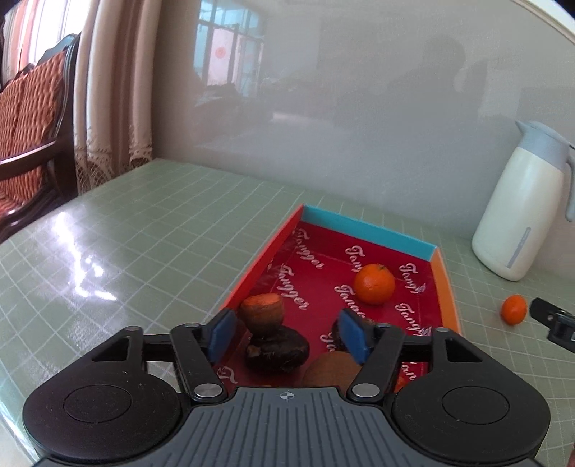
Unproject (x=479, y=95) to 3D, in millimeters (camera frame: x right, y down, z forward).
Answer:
(336, -268, 320)

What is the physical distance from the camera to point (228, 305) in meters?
0.159

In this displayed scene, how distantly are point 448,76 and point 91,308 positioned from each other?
0.588 metres

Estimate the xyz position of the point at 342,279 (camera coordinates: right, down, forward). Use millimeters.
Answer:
(60, 33, 285)

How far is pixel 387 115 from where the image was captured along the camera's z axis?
40.3cm

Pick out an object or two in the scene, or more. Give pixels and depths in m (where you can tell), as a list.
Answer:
- orange-topped brown fruit (262, 313): 0.173 m
- red box (445, 287): 0.215 m
- dark fruit (279, 347): 0.165 m
- wooden chair (32, 119)
- small orange (513, 309): 0.240 m
- kiwi (332, 368): 0.145 m

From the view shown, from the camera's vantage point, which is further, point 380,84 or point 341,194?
point 341,194

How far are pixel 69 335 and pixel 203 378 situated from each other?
0.190 meters

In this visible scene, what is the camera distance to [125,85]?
0.441 m

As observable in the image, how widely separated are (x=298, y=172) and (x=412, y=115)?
0.800 feet

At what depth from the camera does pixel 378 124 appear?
416 mm

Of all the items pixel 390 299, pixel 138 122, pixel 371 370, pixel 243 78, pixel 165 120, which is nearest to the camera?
pixel 371 370

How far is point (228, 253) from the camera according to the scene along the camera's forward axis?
29.3 cm

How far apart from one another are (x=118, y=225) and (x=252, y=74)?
1.206 ft

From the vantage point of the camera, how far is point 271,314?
0.174m

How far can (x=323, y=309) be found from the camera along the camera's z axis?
244 mm

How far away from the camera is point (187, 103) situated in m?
0.502

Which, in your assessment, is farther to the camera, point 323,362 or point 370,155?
point 370,155
